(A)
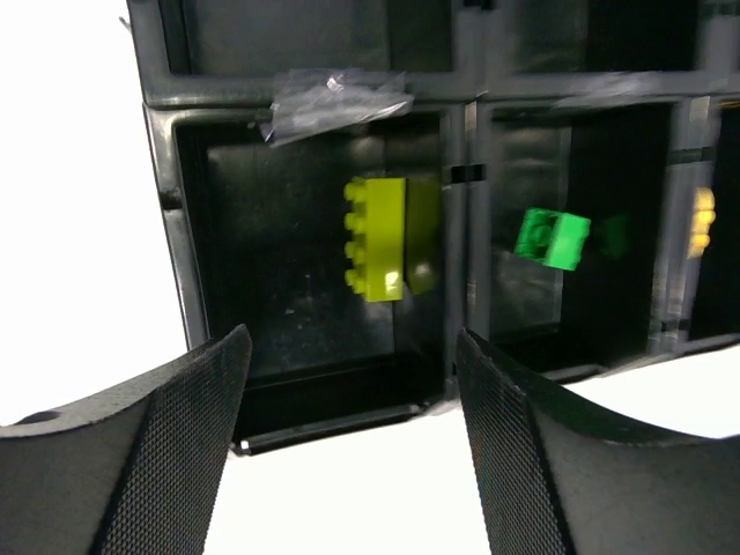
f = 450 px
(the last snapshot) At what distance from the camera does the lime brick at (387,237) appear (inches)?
8.8 in
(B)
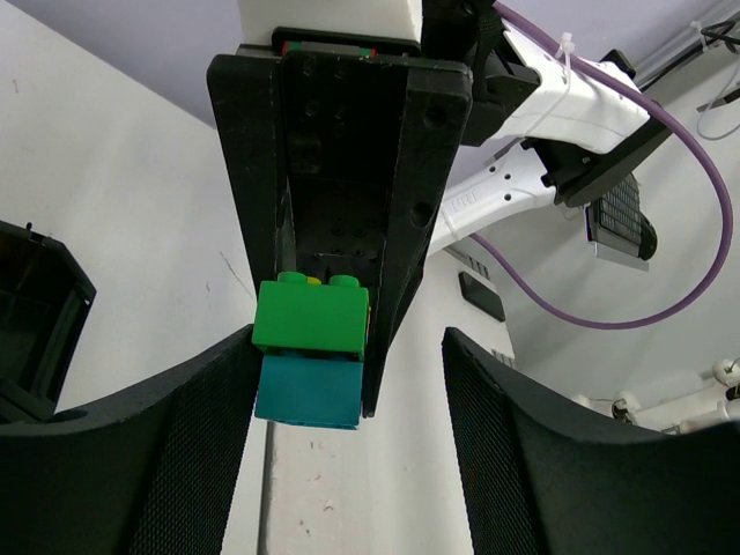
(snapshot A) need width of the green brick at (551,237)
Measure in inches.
1.5 in
